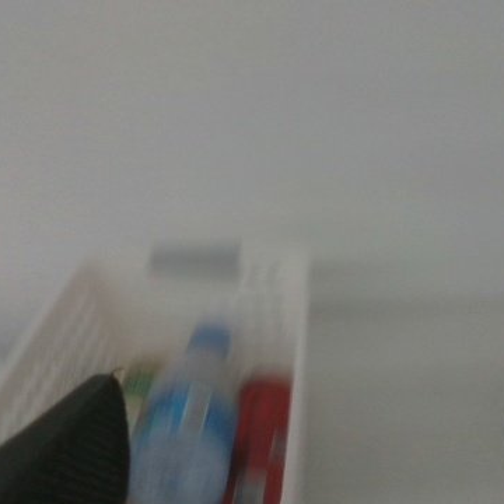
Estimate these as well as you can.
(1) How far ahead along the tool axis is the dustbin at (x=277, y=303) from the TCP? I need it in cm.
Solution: 36.2 cm
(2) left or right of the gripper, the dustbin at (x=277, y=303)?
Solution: left
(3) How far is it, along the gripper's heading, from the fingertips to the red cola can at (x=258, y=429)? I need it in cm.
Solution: 26.8 cm
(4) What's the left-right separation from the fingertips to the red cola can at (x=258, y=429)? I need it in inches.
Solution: left: 1.3 in
